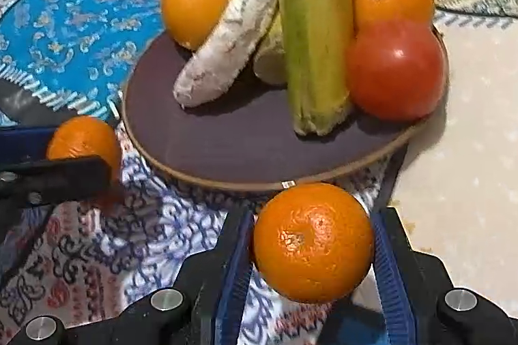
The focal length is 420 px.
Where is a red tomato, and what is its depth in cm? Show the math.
Position in the image: (394, 59)
Edge pixels: (395, 20), (395, 121)
Size in pixels = 121 - 20 = 101 px
Physical size ~ 4.8 cm
Depth = focal length * physical size / size in pixels = 420 * 4.8 / 101 = 20.0 cm
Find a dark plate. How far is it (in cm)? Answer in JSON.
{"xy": [239, 142], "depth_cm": 22.5}
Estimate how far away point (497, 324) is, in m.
0.064
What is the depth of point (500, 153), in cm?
20.4
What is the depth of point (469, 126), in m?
0.217
